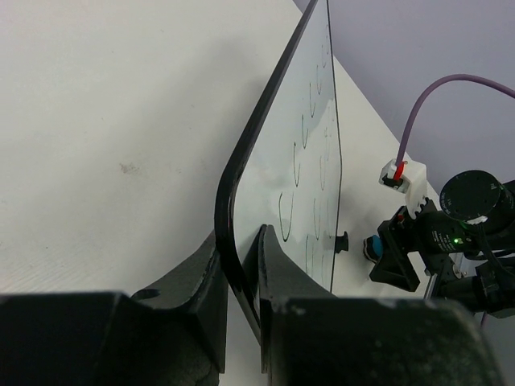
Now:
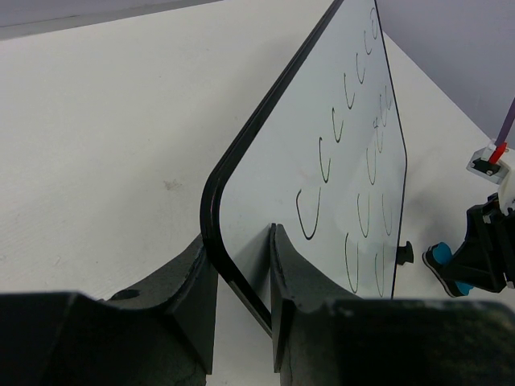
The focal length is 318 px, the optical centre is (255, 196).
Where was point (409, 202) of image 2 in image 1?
[343, 198]
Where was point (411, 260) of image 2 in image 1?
[346, 249]
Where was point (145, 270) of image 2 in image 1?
[102, 256]
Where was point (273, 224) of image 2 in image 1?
moved
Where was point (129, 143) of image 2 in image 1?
[81, 120]
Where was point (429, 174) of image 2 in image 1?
[358, 175]
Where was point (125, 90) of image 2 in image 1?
[74, 61]
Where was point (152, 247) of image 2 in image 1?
[109, 232]
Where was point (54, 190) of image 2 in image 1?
out of view
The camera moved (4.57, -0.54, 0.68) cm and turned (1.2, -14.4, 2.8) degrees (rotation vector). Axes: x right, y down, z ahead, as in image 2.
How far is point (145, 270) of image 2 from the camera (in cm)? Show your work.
Same point in image 1: (102, 256)
Lens distortion: small
Corrected for the turn = (102, 256) rotated by (-1.2, 14.4, -2.8) degrees = (194, 263)
Parallax in x = 194 - 145 = 49 px
Pixels from centre = 194 - 255 = -61 px
Depth = (focal length * move right - pixels from centre * move ahead) / parallax = (318 * 4.57 - (-61) * 0.68) / 49 = (1453.26 - (-41.48)) / 49 = 1494.74 / 49 = 30.5 cm
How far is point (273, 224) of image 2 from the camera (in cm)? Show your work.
Same point in image 1: it moved, so can't triangulate
Depth ≈ 14.4 cm
